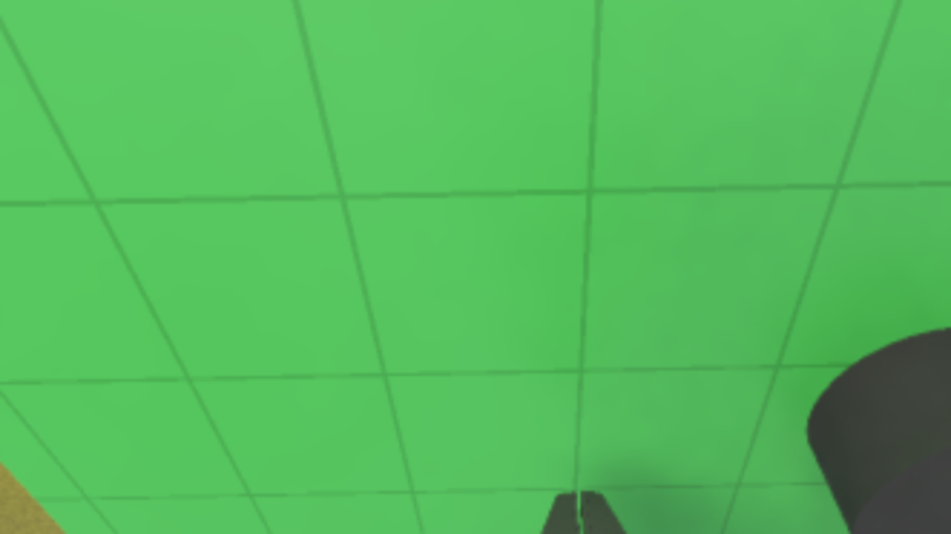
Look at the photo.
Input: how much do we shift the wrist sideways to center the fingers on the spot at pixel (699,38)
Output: Right 1.7 centimetres
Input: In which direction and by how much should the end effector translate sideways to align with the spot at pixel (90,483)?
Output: Left 13.5 centimetres
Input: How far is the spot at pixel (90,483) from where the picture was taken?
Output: 17.3 centimetres
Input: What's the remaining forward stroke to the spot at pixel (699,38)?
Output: 1.9 centimetres
